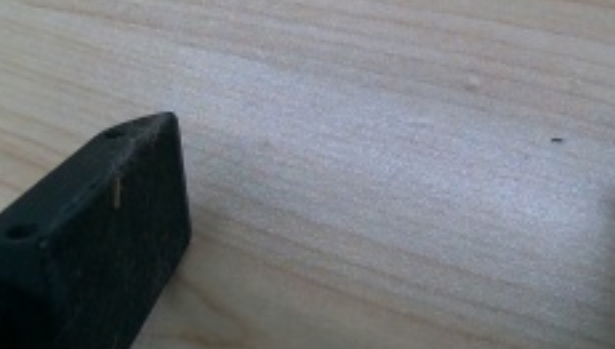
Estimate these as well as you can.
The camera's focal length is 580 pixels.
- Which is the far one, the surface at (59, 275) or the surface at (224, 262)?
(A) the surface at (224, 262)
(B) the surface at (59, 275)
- A
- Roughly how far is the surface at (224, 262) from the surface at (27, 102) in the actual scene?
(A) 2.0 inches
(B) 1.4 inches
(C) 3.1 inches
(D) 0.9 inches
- A
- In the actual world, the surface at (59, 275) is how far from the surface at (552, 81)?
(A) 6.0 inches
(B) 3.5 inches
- B
